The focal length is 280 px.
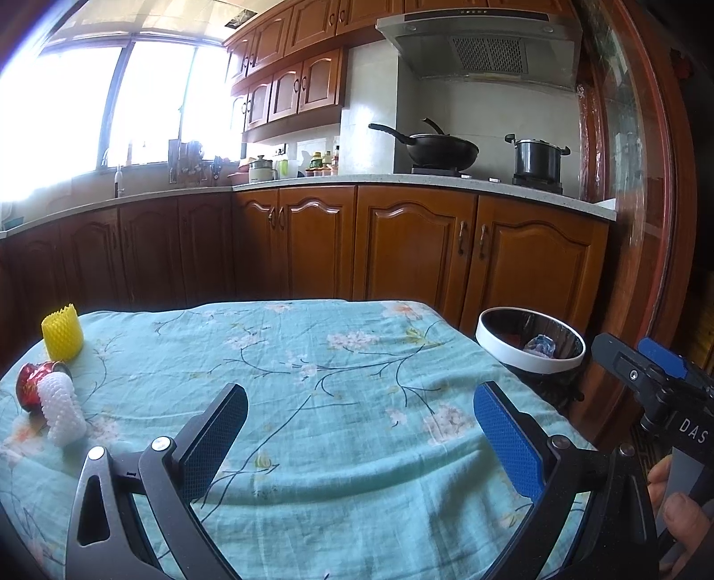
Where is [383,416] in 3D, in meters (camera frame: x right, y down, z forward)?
(0.024, 0.110, 0.258)

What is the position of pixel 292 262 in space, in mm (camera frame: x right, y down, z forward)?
(-326, -211, 1303)

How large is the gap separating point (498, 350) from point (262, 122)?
195.2 centimetres

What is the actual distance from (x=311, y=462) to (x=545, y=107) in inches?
63.76

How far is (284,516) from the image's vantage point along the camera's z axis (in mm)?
149

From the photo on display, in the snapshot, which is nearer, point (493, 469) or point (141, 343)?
point (493, 469)

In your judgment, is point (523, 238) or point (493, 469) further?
point (523, 238)

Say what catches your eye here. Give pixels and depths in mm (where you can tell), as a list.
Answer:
- trash bin [530,346]
- wok [439,150]: 945 mm
- yellow foam net sleeve [62,334]
- crushed red can [32,384]
- white foam net sleeve [61,409]
- teal floral cloth [312,379]: 312 mm

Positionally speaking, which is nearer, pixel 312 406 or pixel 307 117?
pixel 312 406

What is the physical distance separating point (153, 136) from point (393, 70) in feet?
5.374

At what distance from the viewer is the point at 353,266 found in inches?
44.10

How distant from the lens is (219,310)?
47.8 centimetres

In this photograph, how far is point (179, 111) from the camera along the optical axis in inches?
54.29

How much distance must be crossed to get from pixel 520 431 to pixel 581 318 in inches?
35.95

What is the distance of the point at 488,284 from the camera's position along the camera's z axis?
846 mm

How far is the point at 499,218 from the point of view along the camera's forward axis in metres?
0.762

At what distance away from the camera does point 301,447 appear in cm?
21.5

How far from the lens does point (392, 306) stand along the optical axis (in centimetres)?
53.3
